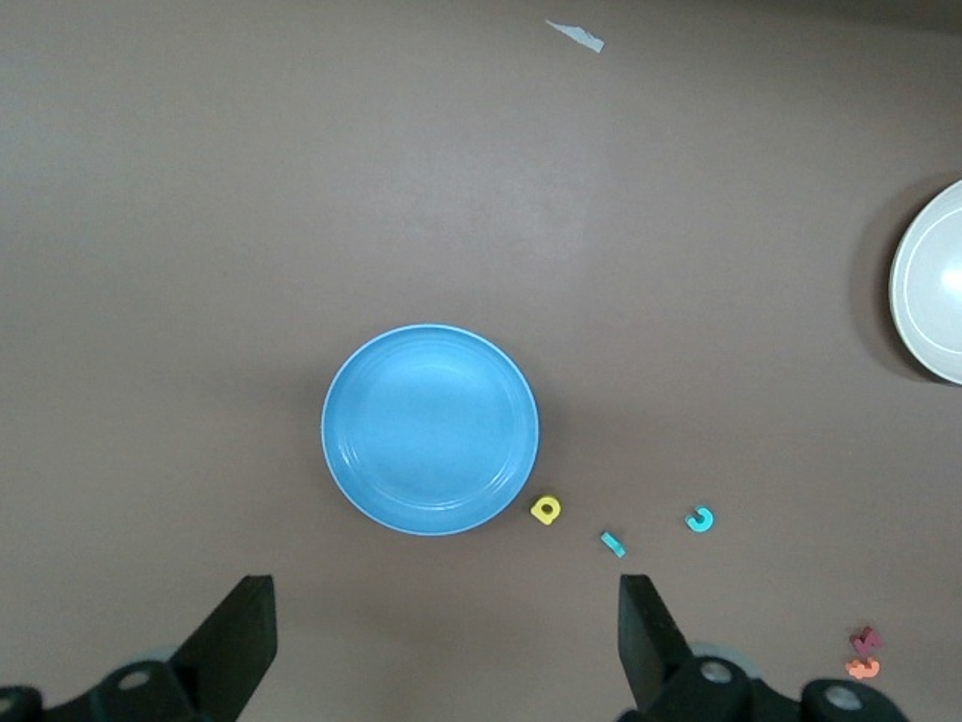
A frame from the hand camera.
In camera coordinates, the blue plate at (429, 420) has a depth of 54.9 cm.
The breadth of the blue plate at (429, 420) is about 19.7 cm.
